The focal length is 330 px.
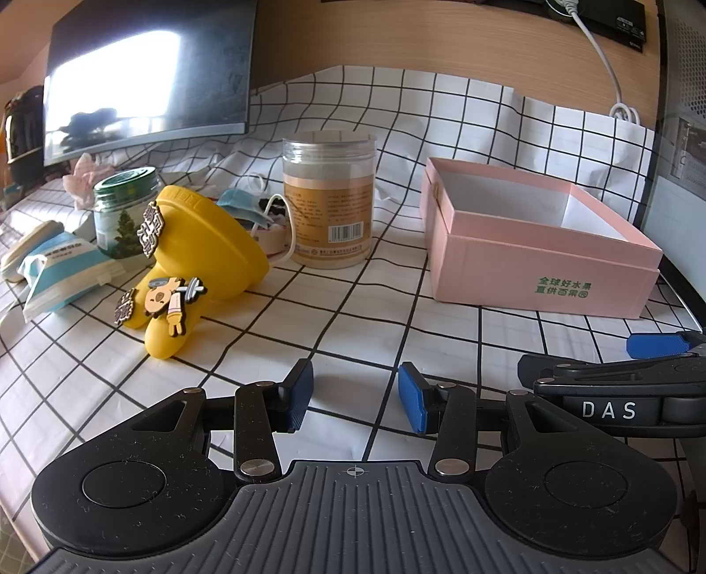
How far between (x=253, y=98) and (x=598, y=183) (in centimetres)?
54.9

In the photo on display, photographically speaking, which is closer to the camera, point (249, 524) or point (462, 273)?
point (249, 524)

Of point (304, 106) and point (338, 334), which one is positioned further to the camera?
point (304, 106)

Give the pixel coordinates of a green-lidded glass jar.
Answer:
(125, 212)

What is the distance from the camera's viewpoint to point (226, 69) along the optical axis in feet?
1.195

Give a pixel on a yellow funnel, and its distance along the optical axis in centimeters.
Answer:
[193,260], 18.9 centimeters

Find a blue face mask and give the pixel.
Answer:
(240, 207)

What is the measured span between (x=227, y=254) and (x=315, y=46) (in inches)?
17.97

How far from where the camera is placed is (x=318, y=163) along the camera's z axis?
0.225m

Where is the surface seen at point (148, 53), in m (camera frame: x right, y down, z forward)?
(-0.383, -0.435, 0.382)

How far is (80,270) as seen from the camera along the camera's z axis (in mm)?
204

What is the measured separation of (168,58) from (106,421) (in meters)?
0.555

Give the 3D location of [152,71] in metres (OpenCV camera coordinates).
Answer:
(-0.362, -0.388, 0.393)

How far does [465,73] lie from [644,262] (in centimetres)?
36.5

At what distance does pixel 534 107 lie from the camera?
15.00 inches

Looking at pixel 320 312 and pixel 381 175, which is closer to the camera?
pixel 320 312

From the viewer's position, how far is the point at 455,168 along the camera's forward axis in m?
0.367

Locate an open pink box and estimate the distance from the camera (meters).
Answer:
(538, 247), 0.204 meters

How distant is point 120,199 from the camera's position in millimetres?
229

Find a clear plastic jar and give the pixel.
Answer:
(328,198)

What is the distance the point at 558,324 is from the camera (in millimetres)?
223

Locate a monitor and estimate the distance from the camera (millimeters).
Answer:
(145, 74), 398 millimeters

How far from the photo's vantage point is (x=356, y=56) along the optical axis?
42.8 cm
